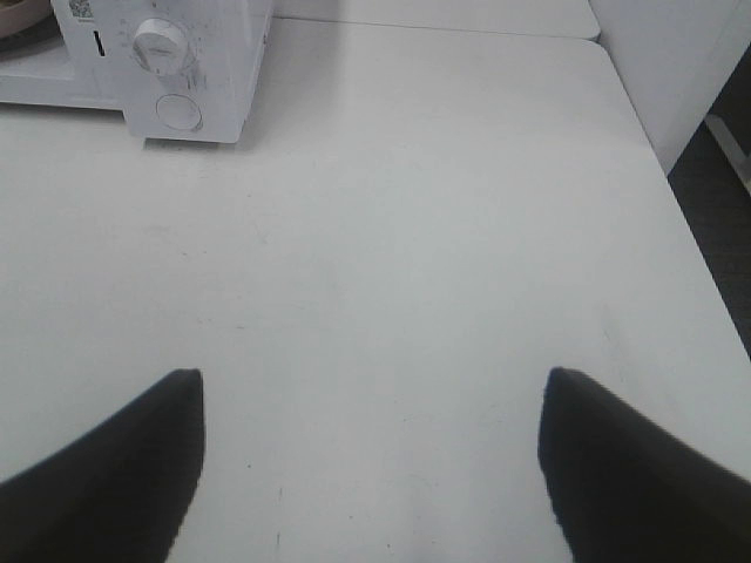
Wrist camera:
Operator: How far does the round button located at (178,112) sit to either side of the jaws? Answer in m. Round it. Use signs: + is left.
Robot: 0.15
Operator: The microwave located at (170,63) within 0.27 m of the fingers' ends? Yes or no?
Robot: No.
Operator: Ignoring left-right and up-down, how far ahead of the fingers along the gripper's pointing direction is the round button located at (178,112)? Answer in m. Round it.
Robot: 0.39
